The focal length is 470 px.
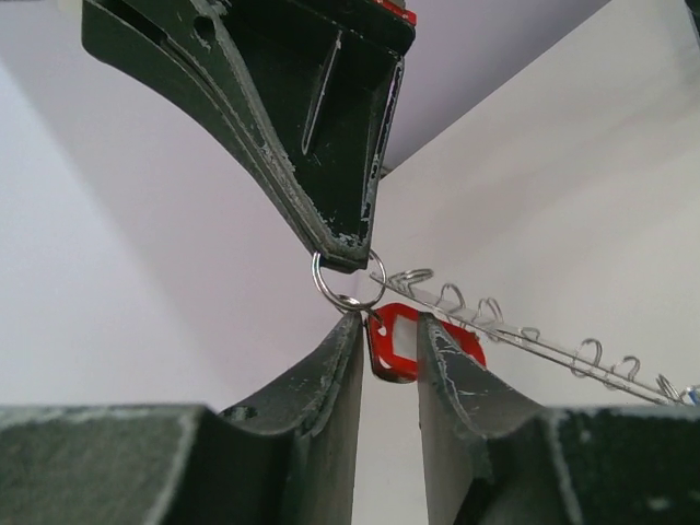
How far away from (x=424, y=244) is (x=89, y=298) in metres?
0.543

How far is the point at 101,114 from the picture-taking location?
847mm

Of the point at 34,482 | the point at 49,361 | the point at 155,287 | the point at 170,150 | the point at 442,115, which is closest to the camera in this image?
the point at 34,482

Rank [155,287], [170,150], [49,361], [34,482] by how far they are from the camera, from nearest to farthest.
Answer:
1. [34,482]
2. [49,361]
3. [155,287]
4. [170,150]

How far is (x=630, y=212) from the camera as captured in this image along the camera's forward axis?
0.504 meters

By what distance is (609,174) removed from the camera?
547 millimetres

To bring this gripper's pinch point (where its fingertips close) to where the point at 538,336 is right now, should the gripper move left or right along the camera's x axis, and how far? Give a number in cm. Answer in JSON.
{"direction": "right", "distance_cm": 21.1}

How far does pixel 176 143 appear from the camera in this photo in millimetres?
906

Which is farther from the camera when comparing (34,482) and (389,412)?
(389,412)

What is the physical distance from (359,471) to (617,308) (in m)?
0.485

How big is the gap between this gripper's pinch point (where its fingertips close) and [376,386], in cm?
68.9

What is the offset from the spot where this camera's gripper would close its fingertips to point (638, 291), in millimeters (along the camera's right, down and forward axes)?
(288, 12, 314)

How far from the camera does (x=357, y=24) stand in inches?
6.30

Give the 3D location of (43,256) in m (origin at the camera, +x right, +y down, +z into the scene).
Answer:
(-0.447, -0.009, 0.729)

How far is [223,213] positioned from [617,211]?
674 mm

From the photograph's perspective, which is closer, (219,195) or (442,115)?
(219,195)

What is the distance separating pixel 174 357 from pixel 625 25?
0.833 metres

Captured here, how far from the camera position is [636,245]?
1.585 feet

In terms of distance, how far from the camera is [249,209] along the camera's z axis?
0.944 metres

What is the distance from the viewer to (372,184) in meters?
0.149

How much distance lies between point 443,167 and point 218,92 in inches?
30.79

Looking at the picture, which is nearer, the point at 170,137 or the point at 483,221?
the point at 483,221

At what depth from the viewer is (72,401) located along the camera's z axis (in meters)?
0.688

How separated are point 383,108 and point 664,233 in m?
0.436

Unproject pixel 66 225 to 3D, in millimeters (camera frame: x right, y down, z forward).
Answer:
(-432, -56, 760)

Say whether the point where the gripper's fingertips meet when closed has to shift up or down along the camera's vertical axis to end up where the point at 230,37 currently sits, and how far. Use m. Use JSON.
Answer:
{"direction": "up", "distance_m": 0.085}

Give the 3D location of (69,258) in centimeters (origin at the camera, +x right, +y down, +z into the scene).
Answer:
(-42.0, -0.6, 74.7)
